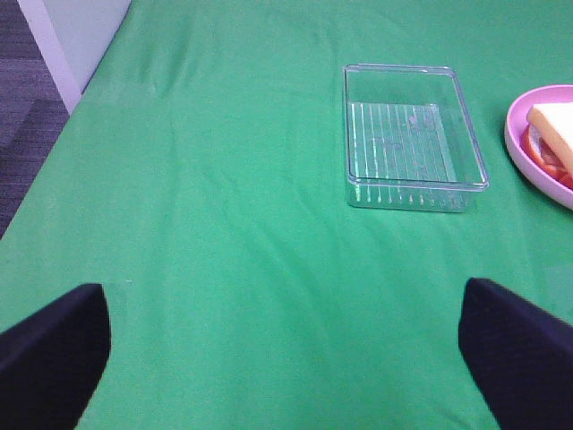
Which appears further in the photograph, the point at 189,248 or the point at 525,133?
the point at 525,133

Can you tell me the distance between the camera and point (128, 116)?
1.782 ft

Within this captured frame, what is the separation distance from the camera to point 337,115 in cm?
55.2

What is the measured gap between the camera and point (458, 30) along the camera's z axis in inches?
26.96

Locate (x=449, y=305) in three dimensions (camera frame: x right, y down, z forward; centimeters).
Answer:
(14.5, 9.7, 39.2)

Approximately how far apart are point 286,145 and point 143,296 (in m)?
0.23

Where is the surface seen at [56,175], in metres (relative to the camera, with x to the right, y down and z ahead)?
(-0.245, -0.022, 0.479)

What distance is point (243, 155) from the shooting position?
50.5 centimetres

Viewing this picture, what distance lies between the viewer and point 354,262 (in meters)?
0.42

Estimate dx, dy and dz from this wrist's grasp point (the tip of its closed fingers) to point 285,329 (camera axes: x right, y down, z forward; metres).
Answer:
(0.000, 0.081, 0.253)

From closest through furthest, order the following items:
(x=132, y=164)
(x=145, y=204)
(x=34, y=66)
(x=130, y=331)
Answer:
1. (x=130, y=331)
2. (x=145, y=204)
3. (x=132, y=164)
4. (x=34, y=66)

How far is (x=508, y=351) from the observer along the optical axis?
10.0 centimetres

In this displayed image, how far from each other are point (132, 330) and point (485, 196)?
37.2cm

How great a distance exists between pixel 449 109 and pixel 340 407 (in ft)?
1.20

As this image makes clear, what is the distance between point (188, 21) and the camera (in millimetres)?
685

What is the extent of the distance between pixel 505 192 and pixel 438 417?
0.25 metres

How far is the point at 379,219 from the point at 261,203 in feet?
0.40

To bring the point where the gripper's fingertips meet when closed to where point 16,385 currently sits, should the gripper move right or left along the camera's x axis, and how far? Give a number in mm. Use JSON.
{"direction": "left", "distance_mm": 49}

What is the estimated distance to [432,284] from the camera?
405 millimetres

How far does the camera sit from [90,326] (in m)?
0.11

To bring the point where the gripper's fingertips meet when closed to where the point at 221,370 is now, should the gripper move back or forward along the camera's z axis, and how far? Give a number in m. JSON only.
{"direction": "forward", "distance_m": 0.232}

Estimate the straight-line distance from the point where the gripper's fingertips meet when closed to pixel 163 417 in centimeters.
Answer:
26.4

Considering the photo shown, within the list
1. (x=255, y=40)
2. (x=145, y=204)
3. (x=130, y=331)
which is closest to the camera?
(x=130, y=331)

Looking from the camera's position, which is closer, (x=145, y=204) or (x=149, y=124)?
(x=145, y=204)

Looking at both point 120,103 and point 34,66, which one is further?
point 34,66

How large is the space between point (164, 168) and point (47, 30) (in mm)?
205

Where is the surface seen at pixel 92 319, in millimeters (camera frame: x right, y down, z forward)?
(-47, 30, 110)
